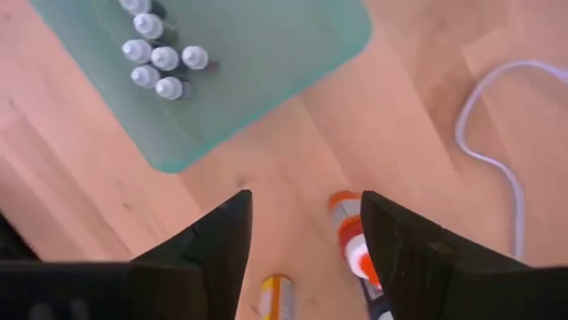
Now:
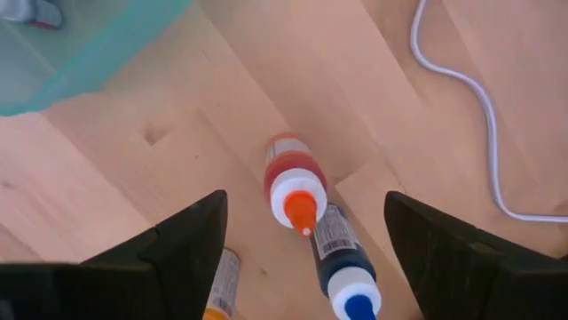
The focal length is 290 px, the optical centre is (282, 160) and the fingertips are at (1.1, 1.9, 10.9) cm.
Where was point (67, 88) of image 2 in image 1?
[194, 147]
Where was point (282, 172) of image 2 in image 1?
[357, 236]
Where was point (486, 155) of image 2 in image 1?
[512, 224]
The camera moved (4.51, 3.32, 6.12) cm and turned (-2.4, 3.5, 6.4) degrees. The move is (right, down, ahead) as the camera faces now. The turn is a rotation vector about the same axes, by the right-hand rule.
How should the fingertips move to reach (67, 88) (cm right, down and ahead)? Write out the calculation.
Same point in image 1: (194, 147)
Lens distortion: small
Corrected for the turn = (194, 147) rotated by (2.4, -3.5, -6.4) degrees = (172, 146)
Parallax in x = 172 - 67 = 105 px
Pixels from centre = 172 - 282 = -110 px
Depth = (focal length · move right - pixels from centre · move ahead) / parallax = (290 · 4.51 - (-110) · 6.12) / 105 = (1307.9 - (-673.2)) / 105 = 1981.1 / 105 = 18.9 cm
Right of the camera ≈ -14.2 cm
Down from the camera ≈ -4.8 cm
From the fingertips = (right, down, depth) - fingertips = (-14.2, -4.8, 18.9) - (1.1, 1.9, 10.9) = (-15.3, -6.7, 8.0) cm
Between the fingers? no
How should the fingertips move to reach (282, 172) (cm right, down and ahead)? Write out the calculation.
Same point in image 1: (357, 236)
Lens distortion: small
Corrected for the turn = (357, 236) rotated by (2.4, -3.5, -6.4) degrees = (345, 215)
Parallax in x = 345 - 282 = 63 px
Pixels from centre = 345 - 282 = 63 px
Depth = (focal length · move right - pixels from centre · move ahead) / parallax = (290 · 4.51 - 63 · 6.12) / 63 = (1307.9 - 385.56) / 63 = 922.34 / 63 = 14.6 cm
Right of the camera = (x - centre x) · depth / focal length = (282 - 282) · 14.6 / 290 = 0.0 cm
Down from the camera = (y - centre y) · depth / focal length = (172 - 160) · 14.6 / 290 = 0.6 cm
From the fingertips = (right, down, depth) - fingertips = (0.0, 0.6, 14.6) - (1.1, 1.9, 10.9) = (-1.1, -1.3, 3.7) cm
Between the fingers? no
